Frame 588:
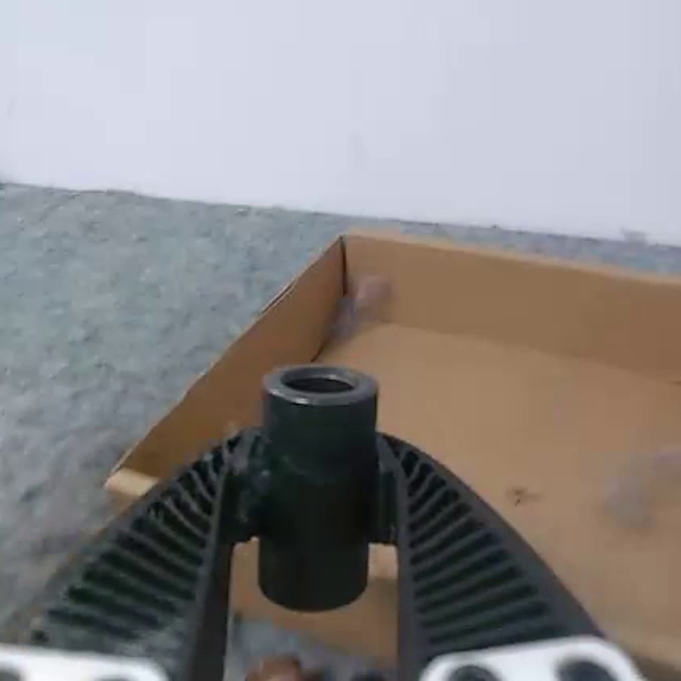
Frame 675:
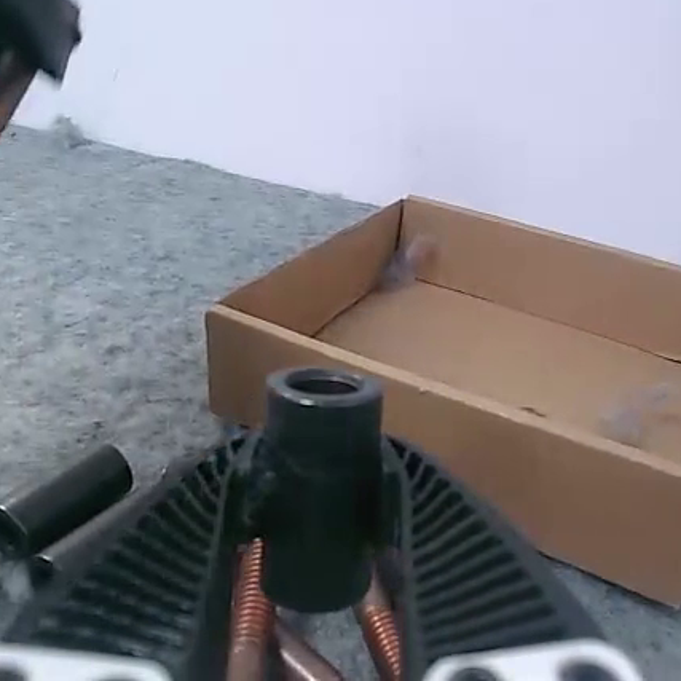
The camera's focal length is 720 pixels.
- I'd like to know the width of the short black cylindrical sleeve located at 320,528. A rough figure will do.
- 2 centimeters.
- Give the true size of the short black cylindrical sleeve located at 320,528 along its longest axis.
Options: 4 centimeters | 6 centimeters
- 4 centimeters
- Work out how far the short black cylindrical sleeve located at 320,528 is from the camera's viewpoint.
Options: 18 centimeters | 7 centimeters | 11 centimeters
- 11 centimeters
